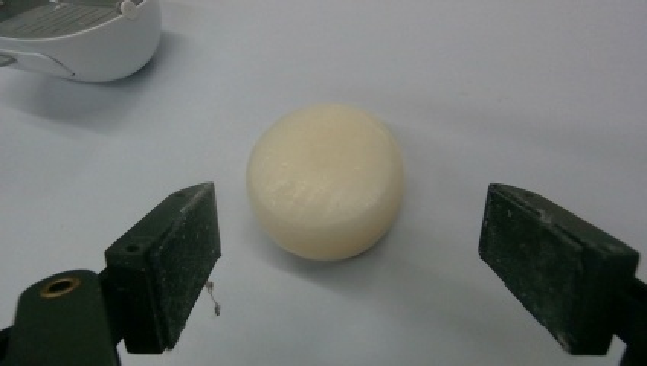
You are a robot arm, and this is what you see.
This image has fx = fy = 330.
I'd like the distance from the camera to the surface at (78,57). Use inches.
Along the camera's viewing axis, the surface at (78,57) is 7.4 inches out.

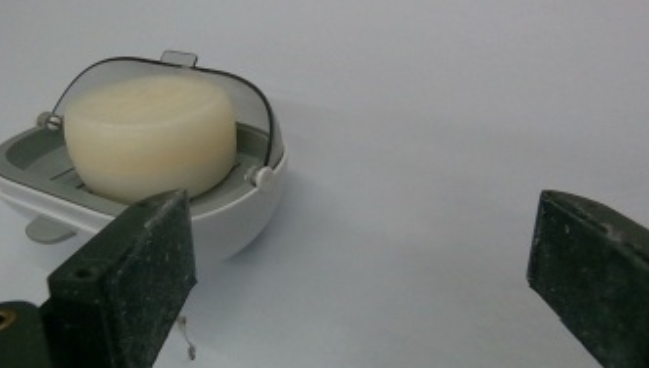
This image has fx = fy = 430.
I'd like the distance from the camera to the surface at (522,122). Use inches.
Along the camera's viewing axis, the surface at (522,122) is 8.2 inches out.

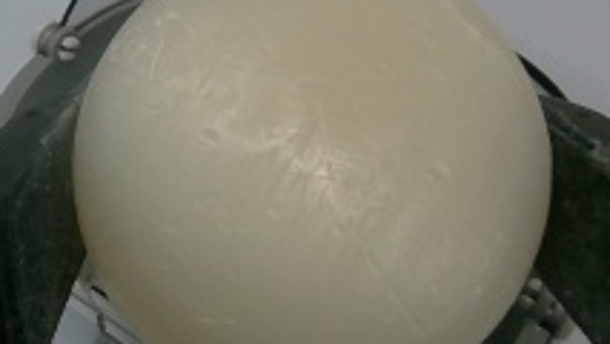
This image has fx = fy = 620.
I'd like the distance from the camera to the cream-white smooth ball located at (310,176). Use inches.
Along the camera's viewing axis, the cream-white smooth ball located at (310,176) is 2.9 inches out.

